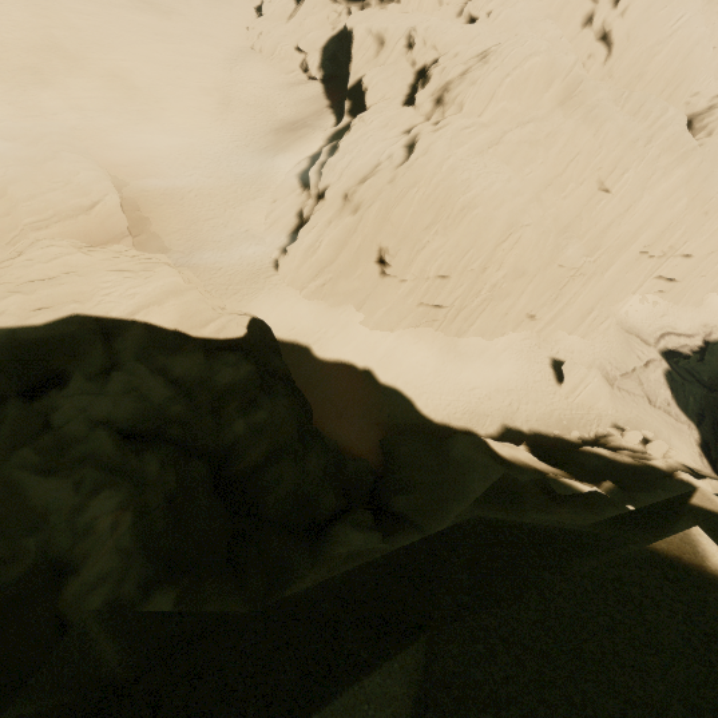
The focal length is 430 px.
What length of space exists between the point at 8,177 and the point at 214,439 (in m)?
21.6

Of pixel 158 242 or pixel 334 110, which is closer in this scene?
pixel 158 242

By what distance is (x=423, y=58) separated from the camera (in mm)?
35475

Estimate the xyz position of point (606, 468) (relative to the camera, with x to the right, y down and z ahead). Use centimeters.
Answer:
(1499, 659, 2641)

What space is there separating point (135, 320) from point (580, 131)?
34.2 meters

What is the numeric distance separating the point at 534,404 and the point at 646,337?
50.9 ft

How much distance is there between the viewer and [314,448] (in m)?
18.7

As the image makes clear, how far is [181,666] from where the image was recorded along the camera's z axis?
1333 millimetres

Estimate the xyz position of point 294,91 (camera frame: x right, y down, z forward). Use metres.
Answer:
(-6.85, -28.46, 44.36)

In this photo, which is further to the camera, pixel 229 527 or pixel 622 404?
pixel 622 404

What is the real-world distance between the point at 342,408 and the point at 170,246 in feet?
56.8

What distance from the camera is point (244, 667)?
3.87ft

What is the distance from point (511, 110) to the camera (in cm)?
3060

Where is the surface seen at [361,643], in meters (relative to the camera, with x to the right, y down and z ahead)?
(0.01, 0.72, 1.12)

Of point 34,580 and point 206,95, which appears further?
point 206,95

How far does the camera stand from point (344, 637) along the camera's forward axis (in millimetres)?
1204

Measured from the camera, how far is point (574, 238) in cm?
3458

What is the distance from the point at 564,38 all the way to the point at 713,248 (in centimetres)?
2285

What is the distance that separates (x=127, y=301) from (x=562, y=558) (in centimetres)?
1649

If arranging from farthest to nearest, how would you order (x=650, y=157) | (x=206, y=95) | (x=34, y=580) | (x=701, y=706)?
(x=206, y=95), (x=650, y=157), (x=34, y=580), (x=701, y=706)

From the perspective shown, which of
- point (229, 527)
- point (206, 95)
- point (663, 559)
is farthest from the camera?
point (206, 95)

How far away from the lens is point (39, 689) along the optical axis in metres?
1.40

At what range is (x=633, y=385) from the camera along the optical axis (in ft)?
118
